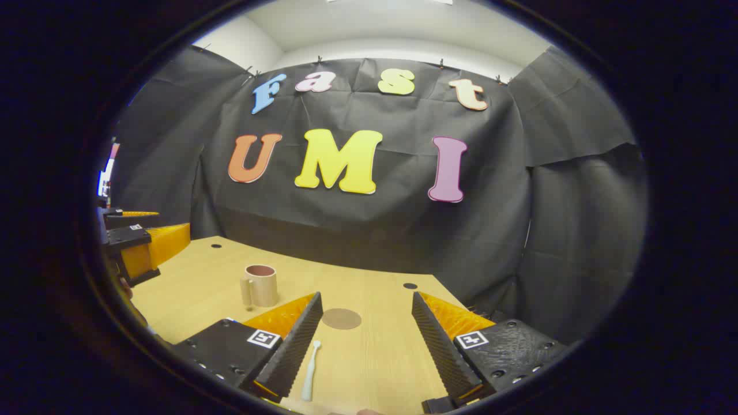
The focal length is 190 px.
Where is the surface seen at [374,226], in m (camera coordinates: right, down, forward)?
(0.017, 0.064, 0.756)

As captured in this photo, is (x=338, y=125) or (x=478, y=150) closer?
(x=478, y=150)

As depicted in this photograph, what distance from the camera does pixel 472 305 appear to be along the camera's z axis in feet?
2.31

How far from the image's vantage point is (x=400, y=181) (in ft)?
2.43

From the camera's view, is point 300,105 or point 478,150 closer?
point 478,150

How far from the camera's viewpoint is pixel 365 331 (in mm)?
331

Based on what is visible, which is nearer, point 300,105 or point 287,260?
point 287,260

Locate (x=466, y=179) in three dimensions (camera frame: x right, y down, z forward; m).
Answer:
(0.406, -0.159, 0.698)

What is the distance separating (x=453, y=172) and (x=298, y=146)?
0.73 m

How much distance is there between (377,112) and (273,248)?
90.3cm

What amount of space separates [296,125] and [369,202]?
0.61 m

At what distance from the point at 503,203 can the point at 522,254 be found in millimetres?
308

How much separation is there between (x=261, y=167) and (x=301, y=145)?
0.25 metres

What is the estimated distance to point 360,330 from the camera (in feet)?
1.10

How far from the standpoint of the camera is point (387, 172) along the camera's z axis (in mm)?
756

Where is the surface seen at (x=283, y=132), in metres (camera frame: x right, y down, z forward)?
(-0.459, -0.480, 0.818)

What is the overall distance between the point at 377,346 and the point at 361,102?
1.08 meters

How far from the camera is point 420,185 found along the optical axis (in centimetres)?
72.3

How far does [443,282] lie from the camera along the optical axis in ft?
2.43

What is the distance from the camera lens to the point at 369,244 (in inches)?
30.23

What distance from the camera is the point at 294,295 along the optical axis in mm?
449
